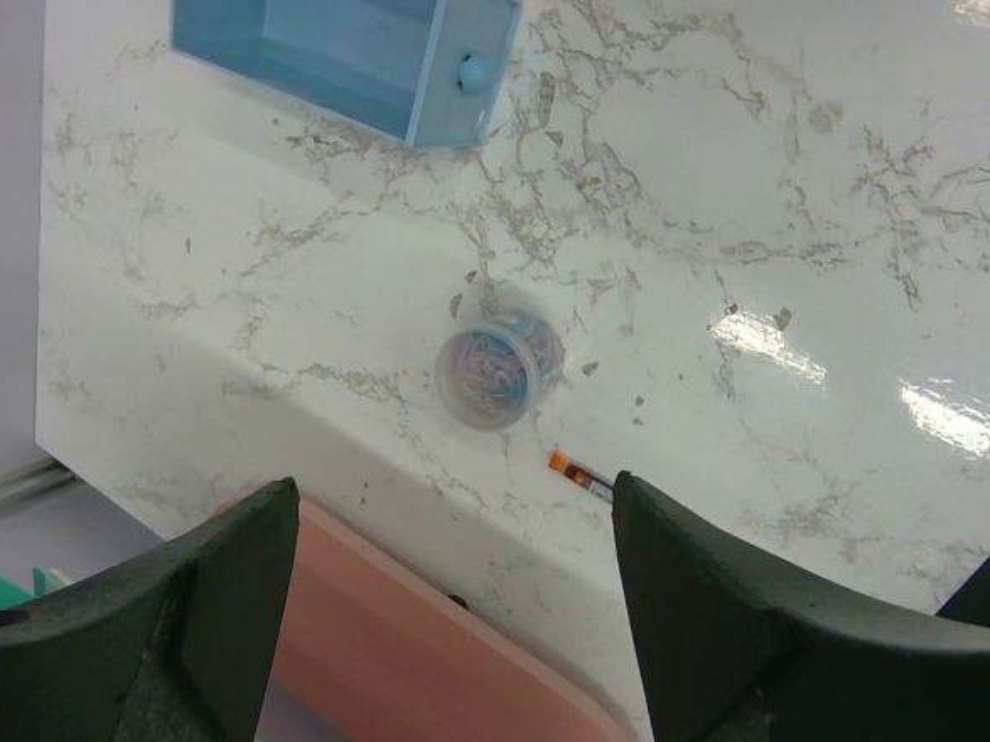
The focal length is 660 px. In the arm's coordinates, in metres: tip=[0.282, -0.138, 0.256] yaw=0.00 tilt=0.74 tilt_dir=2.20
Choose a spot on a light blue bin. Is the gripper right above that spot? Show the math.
Light blue bin: at (370, 41)
Where the gripper would land: (674, 320)
Offset right in the image ~ -0.181 m
Offset up in the image ~ 0.151 m
Image right, in the arm's axes = (cos(yaw), sin(yaw)) = (cos(0.00), sin(0.00)) = (1.000, 0.000)
Image up, in the arm's axes = (-sin(yaw), cos(yaw)) = (0.000, 1.000)
Move = offset right * image right + offset up * image up = -0.181 * (1.000, 0.000) + 0.151 * (0.000, 1.000) = (-0.181, 0.151) m
Target = tip + move = (0.282, -0.138) + (-0.181, 0.151) = (0.101, 0.013) m
Distance to move = sqrt((-0.181)**2 + 0.151**2) = 0.236 m
Lined up (within 0.02 m)? 0.236 >= 0.02, so no
